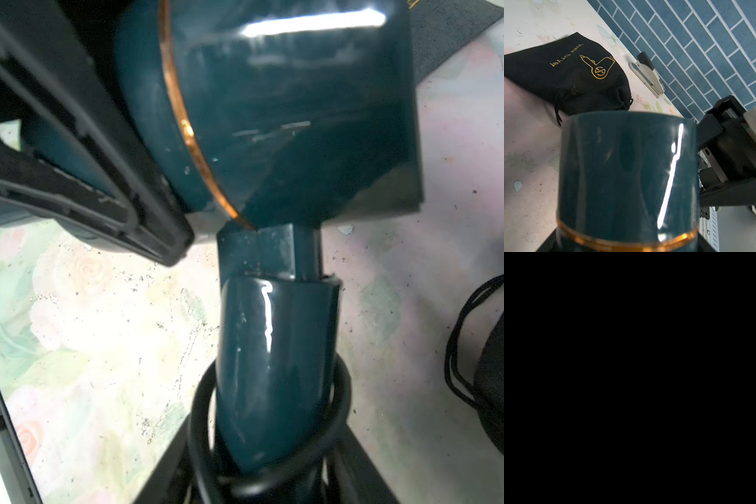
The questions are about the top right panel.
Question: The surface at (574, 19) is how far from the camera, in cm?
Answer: I'd say 42.1 cm.

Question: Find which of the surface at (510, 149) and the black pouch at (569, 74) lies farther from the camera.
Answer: My answer is the black pouch at (569, 74).

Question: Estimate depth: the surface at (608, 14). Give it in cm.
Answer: About 59.4 cm from the camera.

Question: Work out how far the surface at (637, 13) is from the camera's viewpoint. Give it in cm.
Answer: 56.1 cm.

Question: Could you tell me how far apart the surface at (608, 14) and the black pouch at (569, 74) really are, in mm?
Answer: That's roughly 496 mm.

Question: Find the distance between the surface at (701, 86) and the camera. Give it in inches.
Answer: Estimated at 23.9 in.

